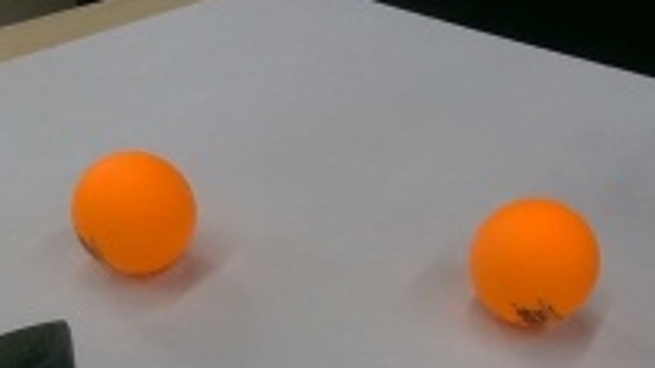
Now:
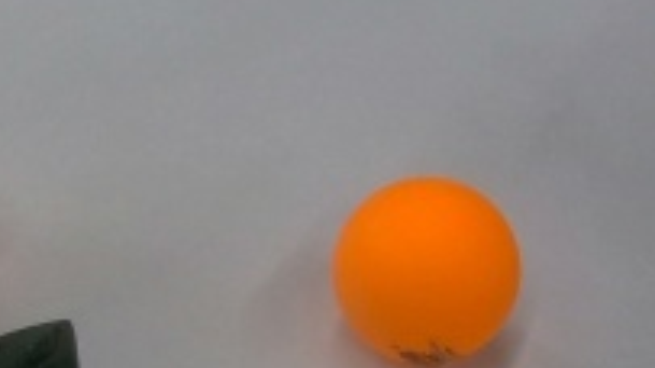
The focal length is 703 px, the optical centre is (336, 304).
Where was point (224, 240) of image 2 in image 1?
[382, 252]
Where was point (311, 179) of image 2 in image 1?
[441, 217]
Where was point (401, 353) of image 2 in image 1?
[517, 310]
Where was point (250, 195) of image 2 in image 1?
[398, 226]
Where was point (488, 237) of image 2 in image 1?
[577, 236]
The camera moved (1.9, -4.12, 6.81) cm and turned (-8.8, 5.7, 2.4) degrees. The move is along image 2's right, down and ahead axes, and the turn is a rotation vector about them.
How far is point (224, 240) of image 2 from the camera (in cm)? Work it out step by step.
Match in image 1: (382, 252)
Lens distortion: small
Without the rotation = (382, 252) rotated by (8.8, -5.7, -2.4) degrees = (308, 141)
Shift in y = 141 - 240 = -99 px
Pixels from centre = 141 - 304 = -163 px
Depth = (focal length * move down - pixels from centre * move ahead) / shift = (703 * (-4.12) - (-163) * 6.81) / (-99) = (-2896.36 - (-1110.03)) / (-99) = -1786.33 / (-99) = 18.0 cm
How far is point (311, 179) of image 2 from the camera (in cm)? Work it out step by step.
Match in image 1: (441, 217)
Lens distortion: small
Without the rotation = (441, 217) rotated by (8.8, -5.7, -2.4) degrees = (366, 103)
Shift in y = 103 - 179 = -76 px
Pixels from centre = 103 - 304 = -201 px
Depth = (focal length * move down - pixels from centre * move ahead) / shift = (703 * (-4.12) - (-201) * 6.81) / (-76) = (-2896.36 - (-1368.81)) / (-76) = -1527.55 / (-76) = 20.1 cm
